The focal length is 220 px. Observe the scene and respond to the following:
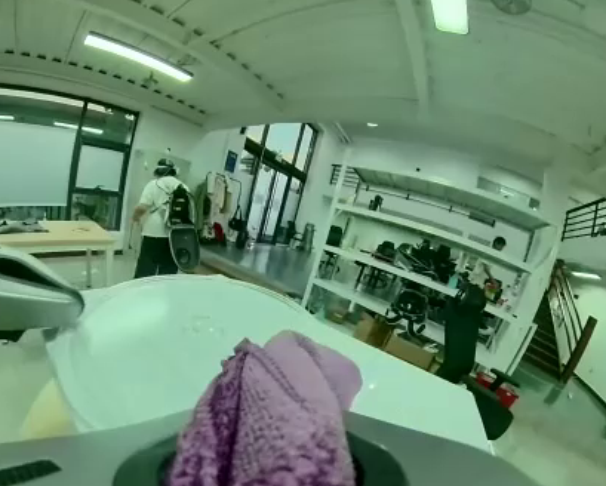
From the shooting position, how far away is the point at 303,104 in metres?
3.039

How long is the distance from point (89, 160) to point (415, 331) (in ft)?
16.106

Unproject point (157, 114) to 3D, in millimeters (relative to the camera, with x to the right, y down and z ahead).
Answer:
(-2392, -2372, 3274)

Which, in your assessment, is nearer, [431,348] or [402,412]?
[402,412]

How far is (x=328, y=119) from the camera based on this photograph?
2.958 m

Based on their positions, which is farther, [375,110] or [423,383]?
[375,110]

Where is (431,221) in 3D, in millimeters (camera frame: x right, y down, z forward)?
(4066, -783, 6880)

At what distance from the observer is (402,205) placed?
7429 millimetres

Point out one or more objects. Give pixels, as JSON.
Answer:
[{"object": "plate", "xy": [147, 338]}, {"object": "cloth", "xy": [267, 436]}]

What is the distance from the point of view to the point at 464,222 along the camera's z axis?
249.67 inches

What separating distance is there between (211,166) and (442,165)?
643.6 cm

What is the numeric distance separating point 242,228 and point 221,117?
8.260 feet

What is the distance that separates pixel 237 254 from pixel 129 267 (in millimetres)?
2193

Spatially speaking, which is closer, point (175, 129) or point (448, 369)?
point (448, 369)

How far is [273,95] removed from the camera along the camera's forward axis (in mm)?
2939

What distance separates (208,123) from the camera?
3948mm

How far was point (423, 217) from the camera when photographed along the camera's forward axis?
7042 mm

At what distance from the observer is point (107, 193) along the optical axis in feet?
9.918
